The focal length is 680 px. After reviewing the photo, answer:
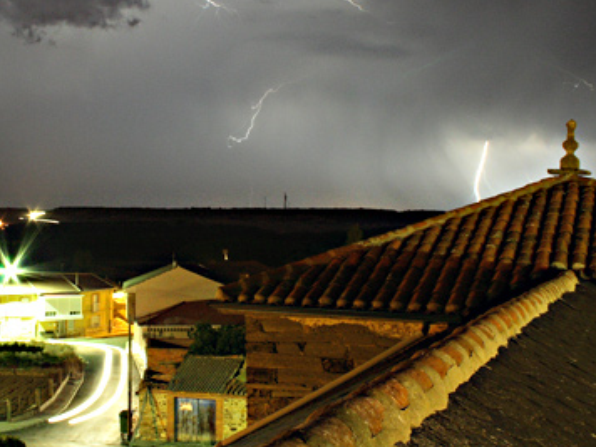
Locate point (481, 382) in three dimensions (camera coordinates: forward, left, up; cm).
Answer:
(426, -111, -97)

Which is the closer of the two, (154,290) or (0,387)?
(0,387)

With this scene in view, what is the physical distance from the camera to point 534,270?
9.42 meters

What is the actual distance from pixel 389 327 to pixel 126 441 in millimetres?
16416

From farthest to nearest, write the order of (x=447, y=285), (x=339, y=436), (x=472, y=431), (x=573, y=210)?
(x=573, y=210) → (x=447, y=285) → (x=472, y=431) → (x=339, y=436)

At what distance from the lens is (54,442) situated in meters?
21.9

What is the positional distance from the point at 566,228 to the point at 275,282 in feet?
14.8

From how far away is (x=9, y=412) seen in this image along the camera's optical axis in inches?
934

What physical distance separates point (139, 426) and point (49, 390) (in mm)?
6558

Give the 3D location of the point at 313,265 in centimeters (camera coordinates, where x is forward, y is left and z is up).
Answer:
(1049, -23, -65)

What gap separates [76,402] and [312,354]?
2092 cm

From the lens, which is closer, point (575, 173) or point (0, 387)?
point (575, 173)

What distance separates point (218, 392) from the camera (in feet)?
75.4

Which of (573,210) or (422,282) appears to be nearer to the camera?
(422,282)

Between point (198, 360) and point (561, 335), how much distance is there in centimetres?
2017

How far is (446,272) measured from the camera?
9.62m

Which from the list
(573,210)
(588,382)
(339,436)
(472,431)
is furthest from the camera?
(573,210)

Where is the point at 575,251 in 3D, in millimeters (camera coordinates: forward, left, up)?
(10077, -3898, -409)

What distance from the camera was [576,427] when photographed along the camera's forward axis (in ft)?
13.2

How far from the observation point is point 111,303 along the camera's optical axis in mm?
51782

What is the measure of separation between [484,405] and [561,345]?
7.85 ft

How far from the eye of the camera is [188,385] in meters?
23.5

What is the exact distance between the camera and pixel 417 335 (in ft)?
27.8
